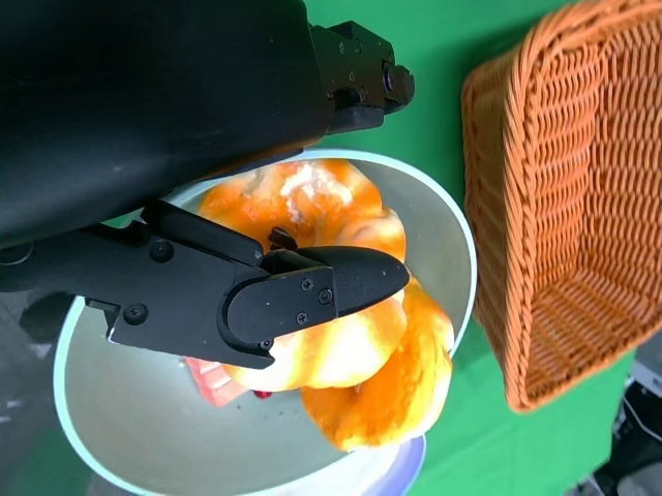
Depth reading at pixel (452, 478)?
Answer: It's 501 millimeters away.
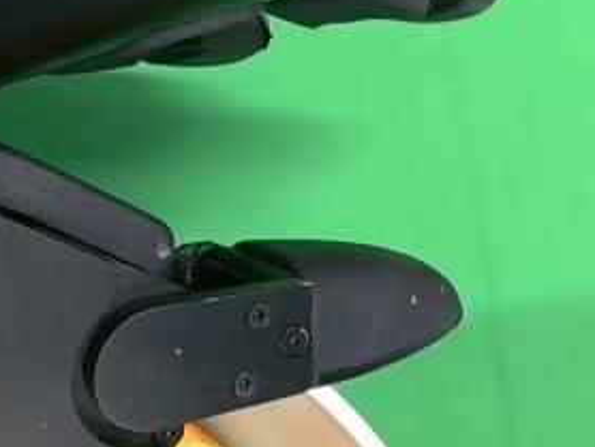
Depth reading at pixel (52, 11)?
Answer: It's 73 millimeters away.
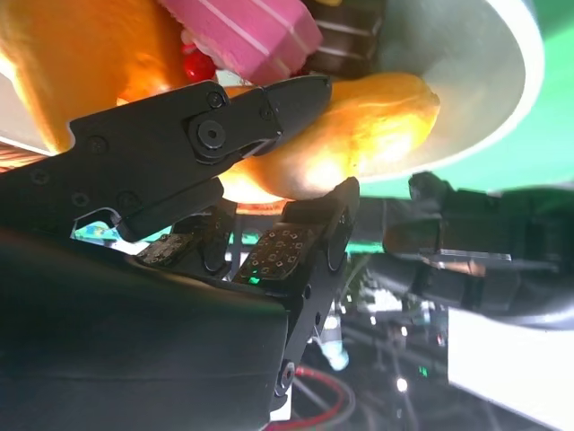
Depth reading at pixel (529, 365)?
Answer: It's 2071 millimeters away.
